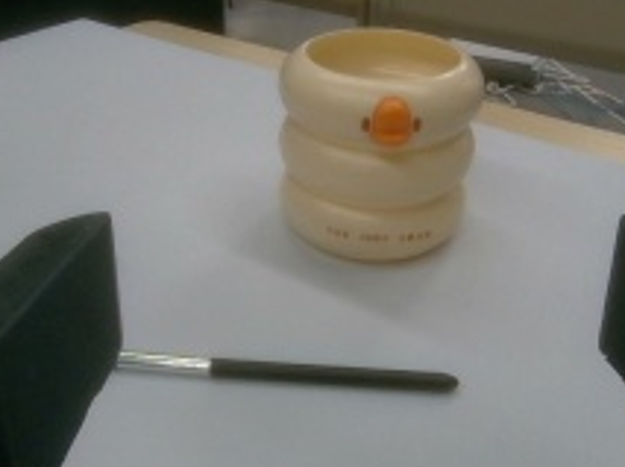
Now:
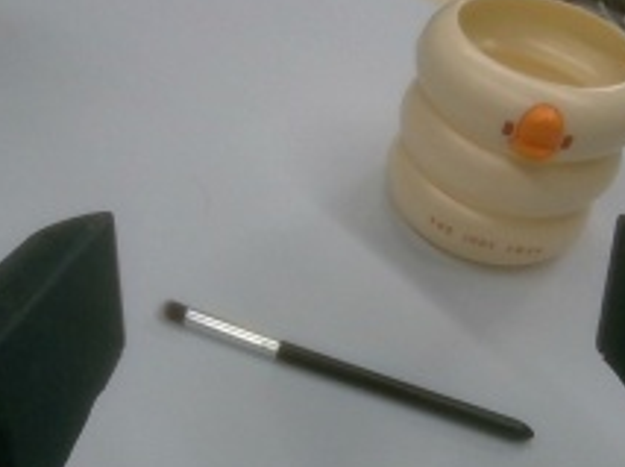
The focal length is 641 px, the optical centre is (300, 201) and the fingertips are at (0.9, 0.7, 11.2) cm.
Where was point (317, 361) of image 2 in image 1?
[249, 369]
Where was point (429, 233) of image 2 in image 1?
[331, 244]
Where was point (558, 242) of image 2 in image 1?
[444, 223]
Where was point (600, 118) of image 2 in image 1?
[440, 101]
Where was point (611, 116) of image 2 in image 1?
[449, 97]
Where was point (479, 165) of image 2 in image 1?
[355, 168]
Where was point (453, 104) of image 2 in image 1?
[319, 120]
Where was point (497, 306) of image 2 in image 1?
[406, 292]
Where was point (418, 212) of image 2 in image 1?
[315, 229]
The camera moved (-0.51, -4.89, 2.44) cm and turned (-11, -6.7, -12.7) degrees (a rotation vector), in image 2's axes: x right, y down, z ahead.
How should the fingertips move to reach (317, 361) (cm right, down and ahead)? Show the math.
Match in image 1: (249, 369)
Lens distortion: small
Without the rotation = (249, 369) rotated by (11, 6.7, 12.7) degrees = (303, 236)
Shift in y = 236 - 361 = -125 px
Pixels from centre = 236 - 201 = 35 px
Depth = (focal length * move down - pixels from centre * move ahead) / shift = (641 * (-4.89) - 35 * 2.44) / (-125) = (-3134.49 - 85.4) / (-125) = -3219.89 / (-125) = 25.8 cm
Right of the camera = (x - centre x) * depth / focal length = (317 - 300) * 25.8 / 641 = 0.7 cm
Down from the camera = (y - centre y) * depth / focal length = (361 - 201) * 25.8 / 641 = 6.4 cm
From the fingertips = (right, down, depth) - fingertips = (0.7, 6.4, 25.8) - (0.9, 0.7, 11.2) = (-0.2, 5.7, 14.6) cm
Would the fingertips close on that exact spot? no
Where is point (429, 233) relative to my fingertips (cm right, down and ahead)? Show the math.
Match in image 1: (331, 244)
Lens distortion: small
Without the rotation = (331, 244) rotated by (11, 6.7, 12.7) degrees = (410, 135)
Shift in y = 135 - 233 = -98 px
Pixels from centre = 135 - 201 = -66 px
Depth = (focal length * move down - pixels from centre * move ahead) / shift = (641 * (-4.89) - (-66) * 2.44) / (-98) = (-3134.49 - (-161.04)) / (-98) = -2973.45 / (-98) = 30.3 cm
Right of the camera = (x - centre x) * depth / focal length = (429 - 300) * 30.3 / 641 = 6.1 cm
Down from the camera = (y - centre y) * depth / focal length = (233 - 201) * 30.3 / 641 = 1.5 cm
From the fingertips = (right, down, depth) - fingertips = (6.1, 1.5, 30.3) - (0.9, 0.7, 11.2) = (5.2, 0.8, 19.1) cm
Would the fingertips close on that exact spot? no
